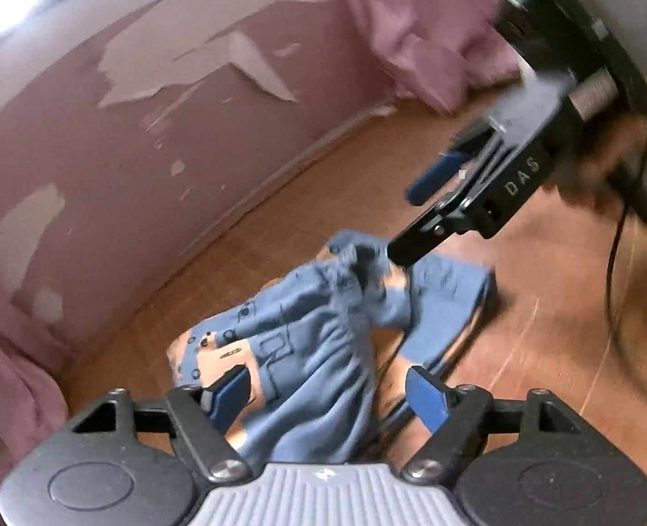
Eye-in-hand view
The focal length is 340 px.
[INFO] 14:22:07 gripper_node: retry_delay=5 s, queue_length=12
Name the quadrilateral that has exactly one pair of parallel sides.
A trapezoid (trapezium)

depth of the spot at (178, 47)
about 48 cm

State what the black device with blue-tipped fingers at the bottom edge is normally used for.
It is normally used for gripping and picking up objects.

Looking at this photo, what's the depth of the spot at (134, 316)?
about 46 cm

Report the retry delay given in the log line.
The retry delay is 5 s.

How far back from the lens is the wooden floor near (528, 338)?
about 19 cm

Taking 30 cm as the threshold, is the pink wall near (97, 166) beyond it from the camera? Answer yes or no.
yes

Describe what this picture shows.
A crumpled blue and orange patterned garment lies on a brown wood-look floor beside a pink wall with peeling patches, with a black gripper in the foreground and another hand-held one reaching in from the upper right.

